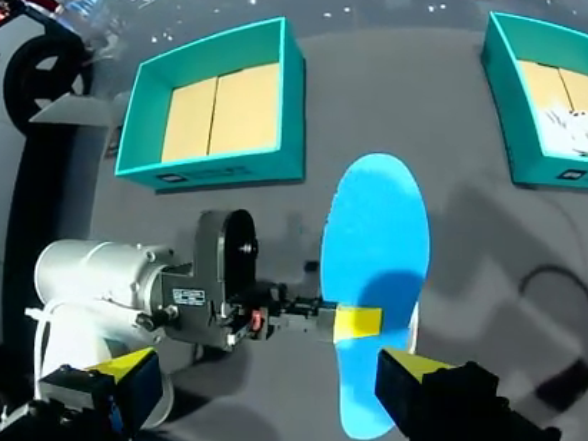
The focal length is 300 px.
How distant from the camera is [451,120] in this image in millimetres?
509

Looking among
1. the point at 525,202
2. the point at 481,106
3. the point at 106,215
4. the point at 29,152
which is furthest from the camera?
the point at 29,152

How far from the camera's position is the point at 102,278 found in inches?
9.31

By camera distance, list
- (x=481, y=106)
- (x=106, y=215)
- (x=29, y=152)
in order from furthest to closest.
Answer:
(x=29, y=152)
(x=106, y=215)
(x=481, y=106)

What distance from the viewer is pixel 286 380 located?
20.23 inches

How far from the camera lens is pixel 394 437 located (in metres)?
0.433

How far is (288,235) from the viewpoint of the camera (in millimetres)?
566

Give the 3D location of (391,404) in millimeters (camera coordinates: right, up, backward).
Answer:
(38, -68, -95)

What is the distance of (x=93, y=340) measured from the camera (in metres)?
0.246

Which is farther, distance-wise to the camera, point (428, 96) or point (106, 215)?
point (106, 215)

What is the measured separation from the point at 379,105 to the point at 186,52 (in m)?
0.429

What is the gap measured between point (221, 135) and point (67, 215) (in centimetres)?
198.3

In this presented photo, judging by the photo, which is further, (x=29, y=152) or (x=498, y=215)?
(x=29, y=152)

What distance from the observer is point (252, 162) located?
49.9cm

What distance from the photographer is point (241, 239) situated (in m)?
0.242

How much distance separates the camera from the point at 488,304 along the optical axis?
43.7cm

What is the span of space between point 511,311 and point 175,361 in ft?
2.275

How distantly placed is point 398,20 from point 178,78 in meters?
0.561

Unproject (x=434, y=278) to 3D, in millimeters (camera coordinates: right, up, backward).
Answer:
(242, -94, -476)

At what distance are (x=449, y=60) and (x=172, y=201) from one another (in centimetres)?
70.0

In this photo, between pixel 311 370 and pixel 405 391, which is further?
pixel 311 370

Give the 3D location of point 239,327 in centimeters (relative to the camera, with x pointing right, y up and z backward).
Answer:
(-3.6, -7.1, -19.2)

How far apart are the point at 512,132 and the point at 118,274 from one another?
62.2cm
